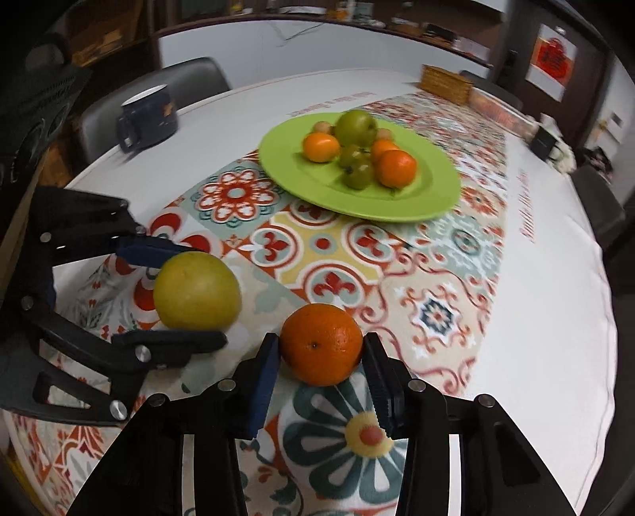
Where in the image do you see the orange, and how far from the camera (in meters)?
(321, 344), 0.101 meters

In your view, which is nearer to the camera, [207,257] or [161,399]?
[161,399]

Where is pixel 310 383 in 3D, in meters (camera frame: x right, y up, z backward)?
(-0.005, -0.053, -0.109)

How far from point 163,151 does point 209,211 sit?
7.14 inches

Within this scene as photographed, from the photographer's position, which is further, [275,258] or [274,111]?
[274,111]

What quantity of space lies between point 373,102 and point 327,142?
0.309 metres

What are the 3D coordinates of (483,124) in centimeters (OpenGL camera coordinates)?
(45.6, 42.1, -48.0)

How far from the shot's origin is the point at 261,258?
172 mm

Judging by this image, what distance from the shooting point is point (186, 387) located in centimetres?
11.8

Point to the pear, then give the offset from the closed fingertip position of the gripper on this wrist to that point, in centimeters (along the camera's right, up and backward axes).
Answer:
[197, 290], offset (-6.0, 2.8, 2.4)

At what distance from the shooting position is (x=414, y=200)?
7.98 inches

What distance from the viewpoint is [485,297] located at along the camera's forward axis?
0.169 metres

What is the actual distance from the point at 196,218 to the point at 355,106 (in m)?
0.361

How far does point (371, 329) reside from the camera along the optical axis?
14.9 centimetres

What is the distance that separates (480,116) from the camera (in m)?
0.534

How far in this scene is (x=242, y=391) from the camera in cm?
7.3

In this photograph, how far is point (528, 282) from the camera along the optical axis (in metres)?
0.183

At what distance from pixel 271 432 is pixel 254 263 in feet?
0.368

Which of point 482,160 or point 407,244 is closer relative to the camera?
point 407,244

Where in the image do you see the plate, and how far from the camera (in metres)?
(429, 198), 0.204 metres
